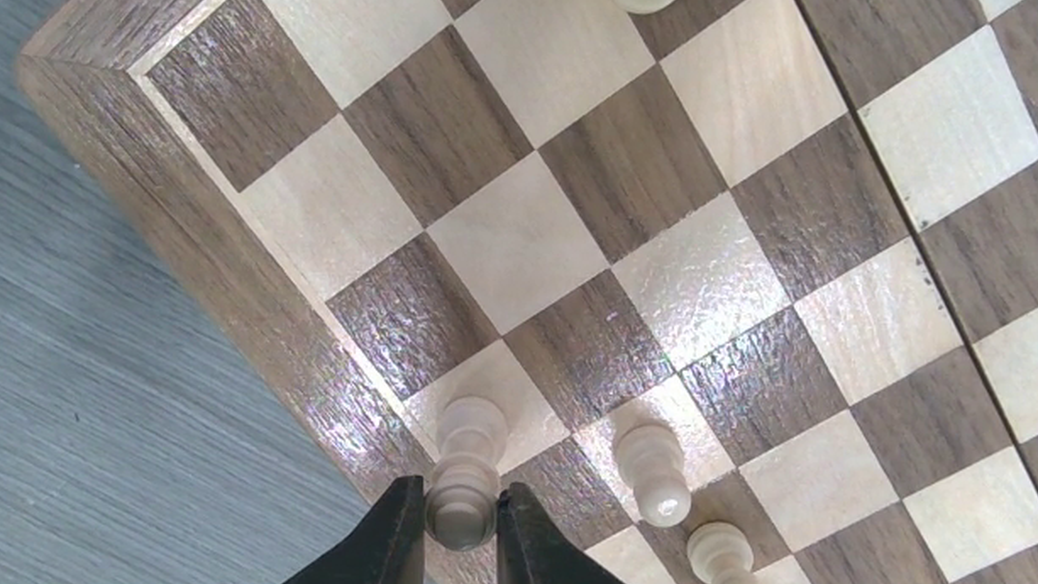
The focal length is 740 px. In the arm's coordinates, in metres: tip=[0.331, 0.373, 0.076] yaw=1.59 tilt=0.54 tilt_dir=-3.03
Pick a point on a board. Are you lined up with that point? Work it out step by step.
Board: at (712, 292)
Where the gripper would land: (458, 479)
Error right in the image ≈ 0.057 m
Error up in the image ≈ 0.035 m
Image right, in the arm's axes = (cos(yaw), sin(yaw)) = (cos(1.59), sin(1.59)) = (-0.019, 1.000)
Image up, in the arm's axes = (-sin(yaw), cos(yaw)) = (-1.000, -0.019)
Move = error right × image right + error up × image up = 0.057 × (-0.019, 1.000) + 0.035 × (-1.000, -0.019) = (-0.036, 0.056) m
Target = tip + move = (0.331, 0.373) + (-0.036, 0.056) = (0.295, 0.429) m
Distance to move = √((-0.036)² + 0.056²) = 0.067 m
Lined up (within 0.02 m)? 0.067 ≥ 0.02, so no
